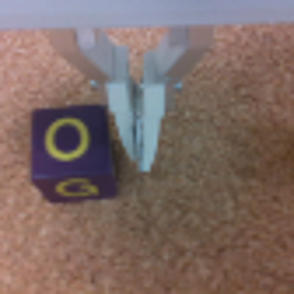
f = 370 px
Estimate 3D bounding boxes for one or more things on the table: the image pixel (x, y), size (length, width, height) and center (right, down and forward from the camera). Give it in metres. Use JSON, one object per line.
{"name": "purple letter cube", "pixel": [71, 148], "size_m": [0.036, 0.035, 0.034], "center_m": [-0.033, 0.005, 0.179]}

